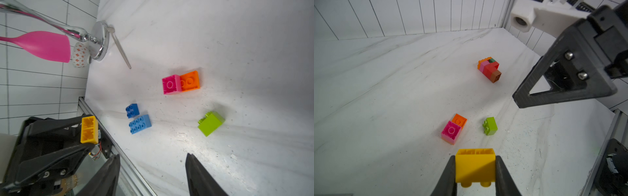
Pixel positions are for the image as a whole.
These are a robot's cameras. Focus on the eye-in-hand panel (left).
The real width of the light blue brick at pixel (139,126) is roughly 3.1 cm.
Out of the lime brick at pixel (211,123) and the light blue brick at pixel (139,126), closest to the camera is the lime brick.
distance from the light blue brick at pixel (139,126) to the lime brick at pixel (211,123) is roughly 17.0 cm
